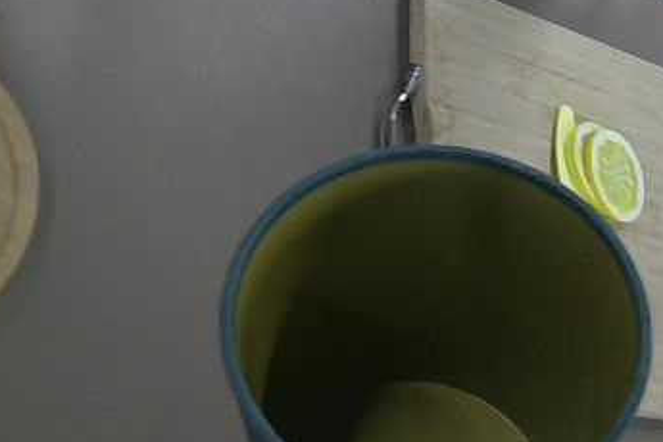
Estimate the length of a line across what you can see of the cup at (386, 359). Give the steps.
Real size ≈ 6.5 cm
Edges: (223, 359), (648, 359)
Apparent size = 648 − 223 = 425 px
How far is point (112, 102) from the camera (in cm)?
40.8
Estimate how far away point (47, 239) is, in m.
0.373
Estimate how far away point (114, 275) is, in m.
0.384
